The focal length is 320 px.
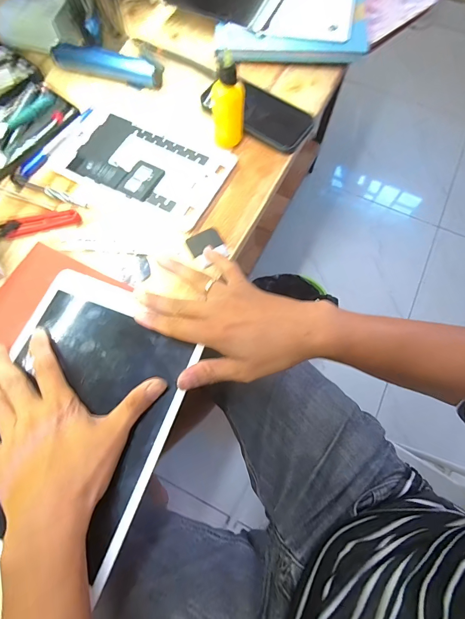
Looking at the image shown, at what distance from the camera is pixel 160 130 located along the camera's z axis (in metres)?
0.41

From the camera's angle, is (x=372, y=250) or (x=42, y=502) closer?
(x=42, y=502)

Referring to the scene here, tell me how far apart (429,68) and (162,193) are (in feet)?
5.45

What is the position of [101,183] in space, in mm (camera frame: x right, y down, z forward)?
(-155, -149, 382)

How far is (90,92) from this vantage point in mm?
425

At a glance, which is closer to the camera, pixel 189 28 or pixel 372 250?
pixel 189 28

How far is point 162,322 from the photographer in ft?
0.99

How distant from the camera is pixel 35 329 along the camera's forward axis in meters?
0.31

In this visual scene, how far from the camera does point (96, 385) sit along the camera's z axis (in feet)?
0.97

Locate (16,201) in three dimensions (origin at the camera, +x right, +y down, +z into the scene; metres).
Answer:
(-0.250, -0.125, 0.374)

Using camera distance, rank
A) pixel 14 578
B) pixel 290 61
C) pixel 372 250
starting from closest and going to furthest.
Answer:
pixel 14 578, pixel 290 61, pixel 372 250

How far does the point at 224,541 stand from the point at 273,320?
333 millimetres

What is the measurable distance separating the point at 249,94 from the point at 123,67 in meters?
0.17

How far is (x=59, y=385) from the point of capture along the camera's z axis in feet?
0.92

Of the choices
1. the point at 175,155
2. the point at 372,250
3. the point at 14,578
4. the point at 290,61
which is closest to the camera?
the point at 14,578

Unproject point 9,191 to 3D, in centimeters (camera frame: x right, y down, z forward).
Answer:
(-25.8, -13.7, 37.3)

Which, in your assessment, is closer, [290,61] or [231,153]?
[231,153]

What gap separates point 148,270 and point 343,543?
13.94 inches

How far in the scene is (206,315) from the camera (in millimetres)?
291

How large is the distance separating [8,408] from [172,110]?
1.294 ft

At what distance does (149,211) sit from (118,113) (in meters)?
0.16

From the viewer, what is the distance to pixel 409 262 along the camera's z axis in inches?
44.31

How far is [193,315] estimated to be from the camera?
0.973 feet
